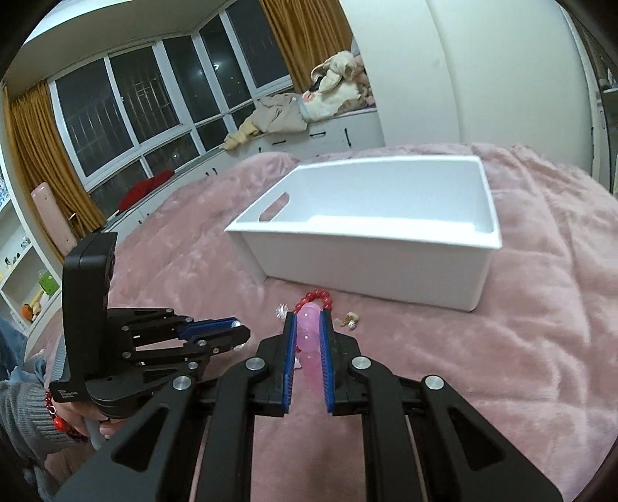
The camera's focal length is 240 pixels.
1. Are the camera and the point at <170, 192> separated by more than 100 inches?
No
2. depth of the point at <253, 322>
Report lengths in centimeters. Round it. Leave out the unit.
27
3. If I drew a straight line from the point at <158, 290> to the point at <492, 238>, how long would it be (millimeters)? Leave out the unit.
469
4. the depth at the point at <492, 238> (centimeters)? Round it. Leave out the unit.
13
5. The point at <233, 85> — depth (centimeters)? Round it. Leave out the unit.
215
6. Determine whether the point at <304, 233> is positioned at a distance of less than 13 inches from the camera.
Yes
